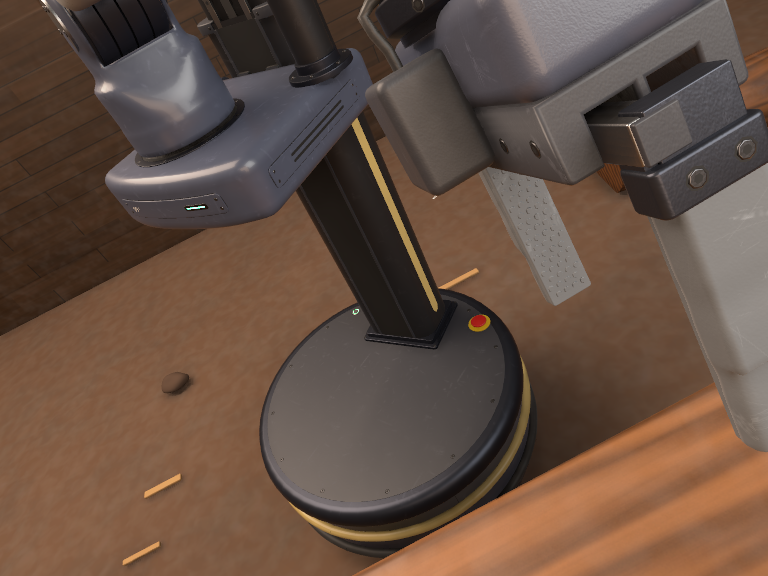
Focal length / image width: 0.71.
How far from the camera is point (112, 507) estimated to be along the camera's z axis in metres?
1.542

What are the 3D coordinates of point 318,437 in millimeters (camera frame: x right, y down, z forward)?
(-132, 302, 1117)

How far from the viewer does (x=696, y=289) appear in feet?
0.402

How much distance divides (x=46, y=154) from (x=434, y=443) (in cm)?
208.3

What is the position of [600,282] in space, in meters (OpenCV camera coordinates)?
(0.581, -0.015, 1.484)

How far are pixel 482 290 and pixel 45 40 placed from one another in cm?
183.8

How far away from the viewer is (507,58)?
0.115m

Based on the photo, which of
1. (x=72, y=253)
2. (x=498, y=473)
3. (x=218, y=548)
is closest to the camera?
(x=498, y=473)

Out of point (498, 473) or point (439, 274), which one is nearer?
point (498, 473)

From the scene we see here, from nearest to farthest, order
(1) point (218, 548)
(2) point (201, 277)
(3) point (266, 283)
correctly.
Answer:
(1) point (218, 548) → (3) point (266, 283) → (2) point (201, 277)

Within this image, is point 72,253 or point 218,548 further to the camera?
point 72,253

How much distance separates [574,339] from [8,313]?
2500 millimetres

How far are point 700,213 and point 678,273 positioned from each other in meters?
0.018

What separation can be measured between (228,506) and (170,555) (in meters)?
0.171

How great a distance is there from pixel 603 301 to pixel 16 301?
8.223ft

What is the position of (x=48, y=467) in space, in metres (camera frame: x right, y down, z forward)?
(-1.074, 0.575, 1.771)

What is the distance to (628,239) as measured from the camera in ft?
5.122

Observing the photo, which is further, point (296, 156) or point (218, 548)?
point (218, 548)

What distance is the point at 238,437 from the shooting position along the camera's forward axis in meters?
1.559

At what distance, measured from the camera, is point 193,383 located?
1.810 meters

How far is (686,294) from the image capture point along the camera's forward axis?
128 millimetres

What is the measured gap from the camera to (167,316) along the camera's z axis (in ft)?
7.134

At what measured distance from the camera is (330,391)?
3.927ft
